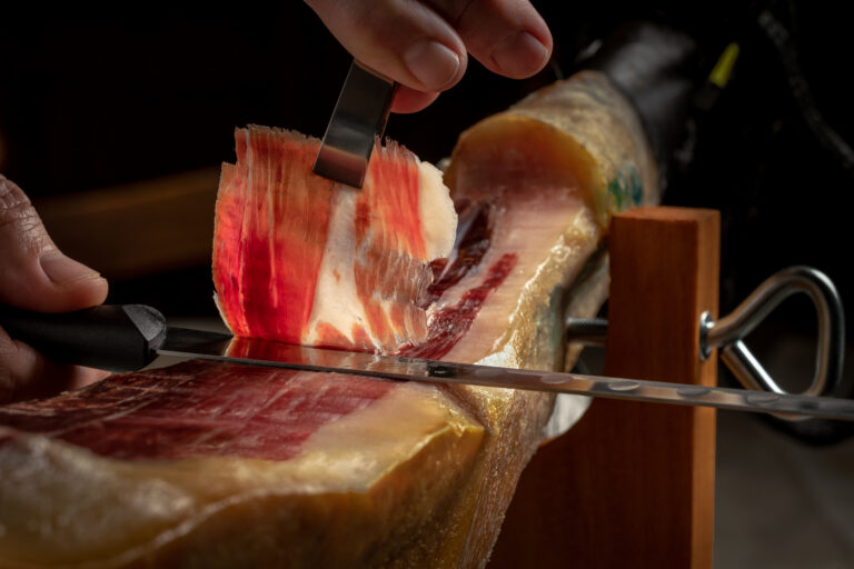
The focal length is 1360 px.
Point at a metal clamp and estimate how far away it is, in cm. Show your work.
Position in the image: (750, 320)
Opposite edges: (567, 331), (843, 333)
Span in the image = √((843 - 567)² + (333 - 331)²) = 276 px
Physical span ≈ 8.6 cm
Depth = focal length × physical span / span in the image = 1360 × 8.6 / 276 = 42.4 cm
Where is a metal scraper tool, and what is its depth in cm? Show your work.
Position in the image: (355, 126)
Opposite edges: (335, 180), (374, 72)
Span in the image = √((374 - 335)² + (180 - 72)²) = 115 px
Physical span ≈ 2.9 cm
Depth = focal length × physical span / span in the image = 1360 × 2.9 / 115 = 34.3 cm
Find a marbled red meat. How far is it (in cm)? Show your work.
Position in the image: (327, 245)
Opposite edges: (216, 225), (443, 256)
Span in the image = √((443 - 216)² + (256 - 225)²) = 229 px
Physical span ≈ 6.1 cm
Depth = focal length × physical span / span in the image = 1360 × 6.1 / 229 = 36.2 cm
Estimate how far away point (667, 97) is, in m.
0.601
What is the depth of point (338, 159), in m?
0.351
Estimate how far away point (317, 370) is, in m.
0.336
